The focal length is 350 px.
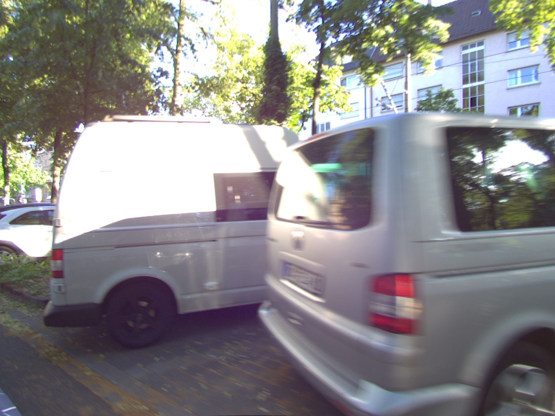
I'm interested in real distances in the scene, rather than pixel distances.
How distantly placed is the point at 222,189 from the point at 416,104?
8.09 ft

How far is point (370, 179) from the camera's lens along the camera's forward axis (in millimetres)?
1841

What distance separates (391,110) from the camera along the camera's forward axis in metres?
1.85

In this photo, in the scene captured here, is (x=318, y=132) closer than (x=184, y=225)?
Yes

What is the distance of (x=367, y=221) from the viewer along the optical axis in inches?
67.1

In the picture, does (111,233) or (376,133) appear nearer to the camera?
(376,133)

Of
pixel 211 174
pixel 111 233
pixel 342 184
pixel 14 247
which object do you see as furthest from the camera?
pixel 14 247

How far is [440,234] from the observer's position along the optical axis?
1.64 metres

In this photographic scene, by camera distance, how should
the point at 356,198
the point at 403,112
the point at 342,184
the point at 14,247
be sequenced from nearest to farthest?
1. the point at 403,112
2. the point at 356,198
3. the point at 342,184
4. the point at 14,247

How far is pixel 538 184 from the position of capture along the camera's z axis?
1942 millimetres

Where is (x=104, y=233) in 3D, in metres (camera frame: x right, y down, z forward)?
(-1.75, 0.25, 3.41)

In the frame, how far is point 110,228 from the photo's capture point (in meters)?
3.42

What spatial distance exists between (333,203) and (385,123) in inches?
21.2

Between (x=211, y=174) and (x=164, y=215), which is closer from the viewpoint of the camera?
(x=164, y=215)

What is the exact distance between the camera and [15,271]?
6.72 m

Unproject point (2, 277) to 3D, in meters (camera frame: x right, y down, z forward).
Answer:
(-5.24, 1.28, 6.27)

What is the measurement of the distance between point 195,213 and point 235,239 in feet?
1.74

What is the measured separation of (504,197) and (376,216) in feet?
2.09

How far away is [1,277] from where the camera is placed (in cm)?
641

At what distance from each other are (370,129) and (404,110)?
0.21 m

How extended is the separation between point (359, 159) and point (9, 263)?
8903 millimetres

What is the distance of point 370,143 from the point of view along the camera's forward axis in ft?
6.24

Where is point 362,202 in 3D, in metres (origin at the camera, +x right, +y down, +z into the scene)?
(0.44, -0.03, 1.84)
